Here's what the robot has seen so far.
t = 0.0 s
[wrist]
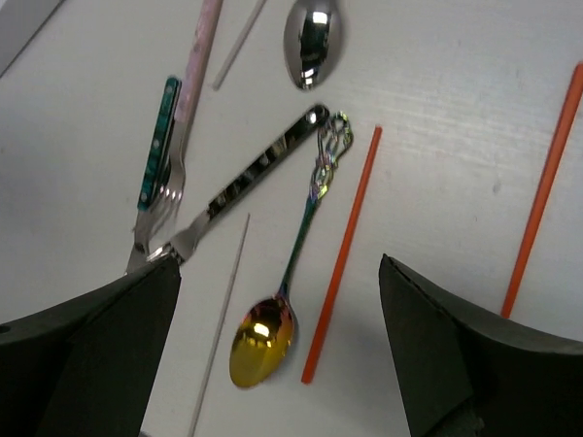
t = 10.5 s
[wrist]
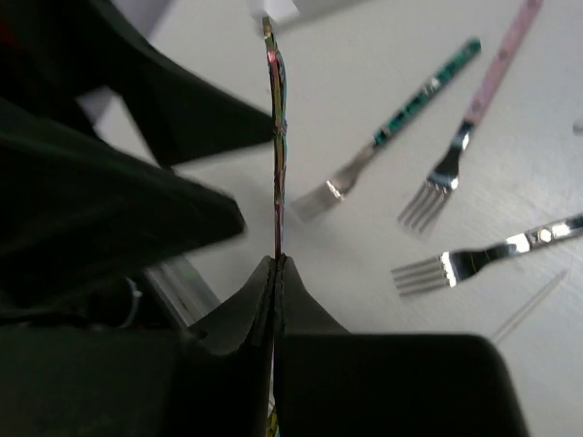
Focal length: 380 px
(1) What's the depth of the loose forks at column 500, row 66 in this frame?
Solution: 30.8 cm
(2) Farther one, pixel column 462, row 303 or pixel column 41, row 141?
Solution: Pixel column 462, row 303
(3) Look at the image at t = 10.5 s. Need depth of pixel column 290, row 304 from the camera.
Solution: 9.4 cm
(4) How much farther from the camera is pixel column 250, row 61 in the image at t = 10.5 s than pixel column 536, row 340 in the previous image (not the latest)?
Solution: 38.3 cm
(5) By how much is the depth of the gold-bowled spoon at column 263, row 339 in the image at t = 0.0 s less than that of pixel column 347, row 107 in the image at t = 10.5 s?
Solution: 11.3 cm
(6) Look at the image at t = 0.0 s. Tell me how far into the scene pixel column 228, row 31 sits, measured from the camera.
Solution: 30.0 cm
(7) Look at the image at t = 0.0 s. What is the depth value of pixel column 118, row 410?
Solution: 9.8 cm
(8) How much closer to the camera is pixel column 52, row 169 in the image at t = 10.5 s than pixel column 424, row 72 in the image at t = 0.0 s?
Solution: 12.9 cm
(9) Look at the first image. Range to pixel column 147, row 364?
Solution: 11.6 cm
